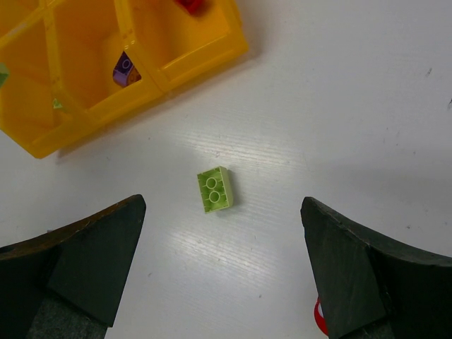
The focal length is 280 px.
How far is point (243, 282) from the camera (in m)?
0.306
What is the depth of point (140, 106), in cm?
39.7
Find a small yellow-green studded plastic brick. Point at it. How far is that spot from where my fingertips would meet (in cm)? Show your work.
Where the fingertips would meet: pixel (221, 202), depth ≈ 14.9 cm
Small yellow-green studded plastic brick: pixel (214, 183), depth ≈ 32.0 cm
Forward = object depth - fingertip depth = 32.0 - 14.9 = 17.1 cm
Right of the fingertips ≈ -1.4 cm
Down from the fingertips ≈ -0.1 cm
Distance = √(forward² + right² + down²) = √(17.1² + (-1.4)² + (-0.1)²) = 17.2 cm
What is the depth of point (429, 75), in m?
0.266
